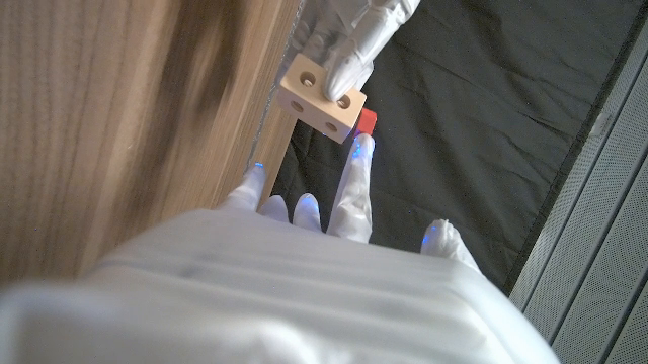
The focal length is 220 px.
The 3D distance between the spot at pixel (571,316) and the spot at pixel (506,61) comes to 128 cm.
The vector from the spot at pixel (547,240) to the spot at pixel (102,206) has a length of 174 cm.
When the spot at pixel (257,78) and the spot at pixel (547,240) are compared by distance to the camera, the closer is the spot at pixel (257,78).
Comparing the spot at pixel (443,211) with the spot at pixel (254,71), the nearer to the camera is the spot at pixel (254,71).
When the spot at pixel (506,61) and the spot at pixel (571,316) are compared by distance to the camera, the closer is the spot at pixel (506,61).
distance from the spot at pixel (254,71) to the spot at pixel (443,211) is roughly 64 cm
The spot at pixel (102,206) appears at a camera distance of 18 cm.
